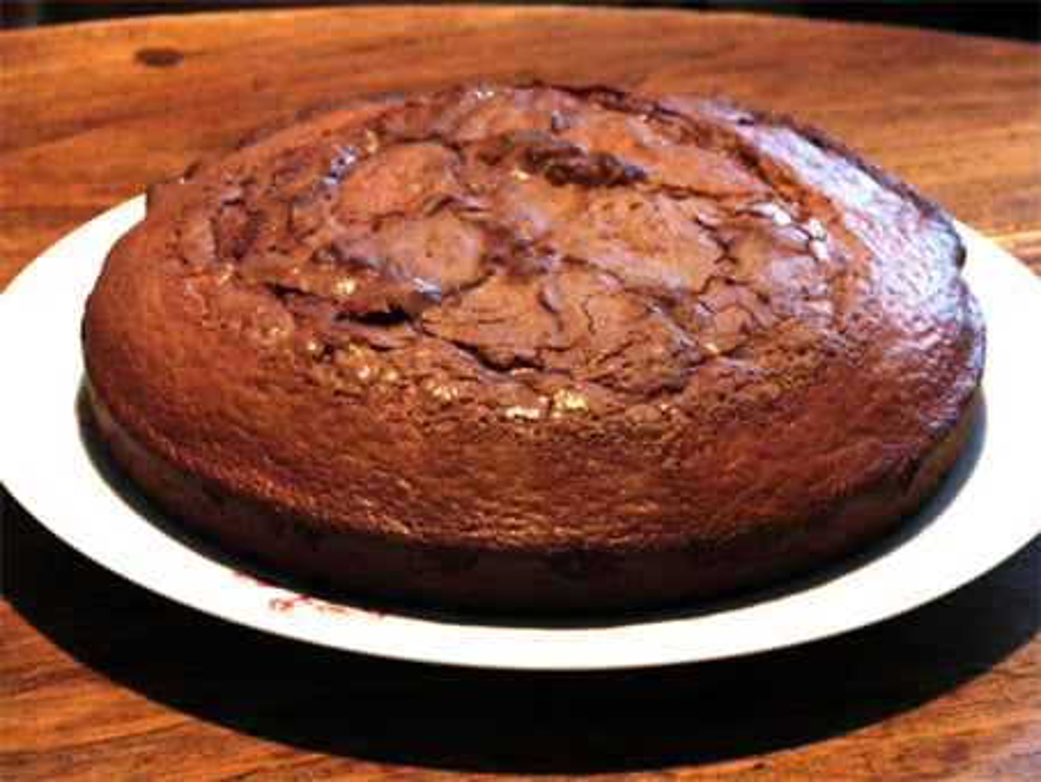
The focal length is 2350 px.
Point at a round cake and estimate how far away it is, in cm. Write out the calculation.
Pixel: (538, 346)
Edge pixels: (83, 346), (980, 346)
Span in pixels = 980 - 83 = 897 px
Real span ≈ 23.5 cm
Distance = focal length * real span / span in pixels = 2350 * 23.5 / 897 = 61.6 cm
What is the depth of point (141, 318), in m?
0.640
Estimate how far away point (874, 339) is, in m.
0.628
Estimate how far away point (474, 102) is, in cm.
71.5
